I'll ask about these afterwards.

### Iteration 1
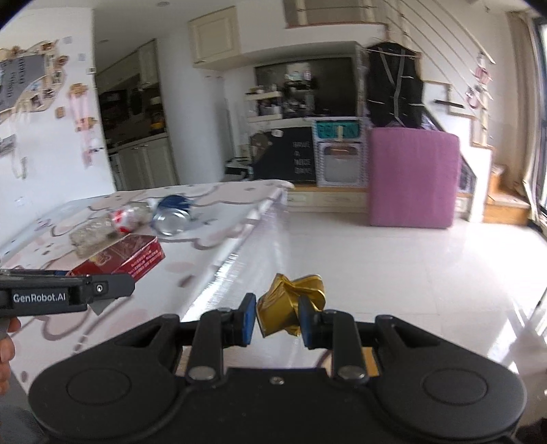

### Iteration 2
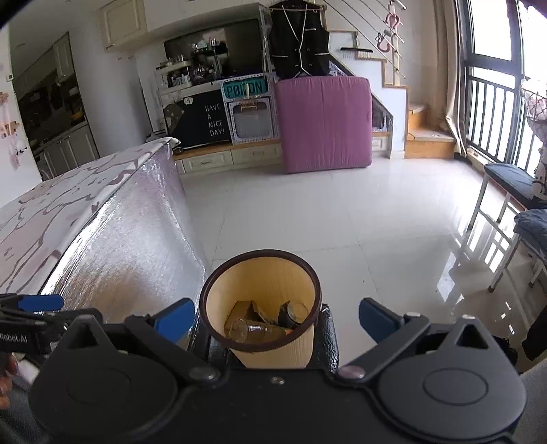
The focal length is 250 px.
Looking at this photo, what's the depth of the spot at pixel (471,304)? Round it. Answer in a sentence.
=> The spot at pixel (471,304) is at a depth of 0.9 meters.
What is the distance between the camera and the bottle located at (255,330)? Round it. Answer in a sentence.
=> The z-distance from the camera to the bottle located at (255,330) is 0.5 meters.
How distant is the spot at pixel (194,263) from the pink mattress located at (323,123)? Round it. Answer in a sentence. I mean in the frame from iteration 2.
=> Going straight from the pink mattress located at (323,123) to the spot at pixel (194,263) covers 1.5 meters.
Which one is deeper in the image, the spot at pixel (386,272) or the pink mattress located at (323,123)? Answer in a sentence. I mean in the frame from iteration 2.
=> Of the two, the pink mattress located at (323,123) and the spot at pixel (386,272), the farther is the pink mattress located at (323,123).
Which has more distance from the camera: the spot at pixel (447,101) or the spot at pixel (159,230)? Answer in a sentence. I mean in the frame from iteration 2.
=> As for the spot at pixel (159,230) and the spot at pixel (447,101), the farther away is the spot at pixel (447,101).
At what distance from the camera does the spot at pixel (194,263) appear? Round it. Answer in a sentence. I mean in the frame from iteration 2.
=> The spot at pixel (194,263) has a depth from the camera of 0.7 meters.
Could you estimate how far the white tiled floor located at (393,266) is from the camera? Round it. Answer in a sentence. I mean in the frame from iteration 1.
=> Seen from the camera, the white tiled floor located at (393,266) lies at a depth of 1.5 meters.
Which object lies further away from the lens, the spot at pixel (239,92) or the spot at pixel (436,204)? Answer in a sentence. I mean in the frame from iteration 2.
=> Comparing the spot at pixel (436,204) and the spot at pixel (239,92), the more distant object is the spot at pixel (239,92).
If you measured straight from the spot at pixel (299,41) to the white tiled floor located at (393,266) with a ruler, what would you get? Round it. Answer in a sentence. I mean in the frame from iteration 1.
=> The segment joining the spot at pixel (299,41) and the white tiled floor located at (393,266) has a length of 1.8 meters.
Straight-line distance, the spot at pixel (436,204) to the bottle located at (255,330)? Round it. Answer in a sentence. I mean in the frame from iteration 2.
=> A straight line from the spot at pixel (436,204) to the bottle located at (255,330) would be 1.6 meters long.
